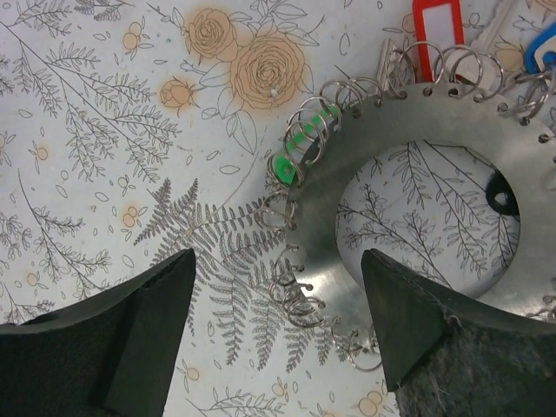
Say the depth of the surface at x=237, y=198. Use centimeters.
19.6 centimeters

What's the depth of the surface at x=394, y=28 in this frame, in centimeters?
16.8 centimeters

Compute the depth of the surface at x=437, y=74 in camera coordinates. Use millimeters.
162 millimeters

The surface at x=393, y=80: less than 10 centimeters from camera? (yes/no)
no

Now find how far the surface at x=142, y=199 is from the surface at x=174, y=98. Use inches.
2.5 inches

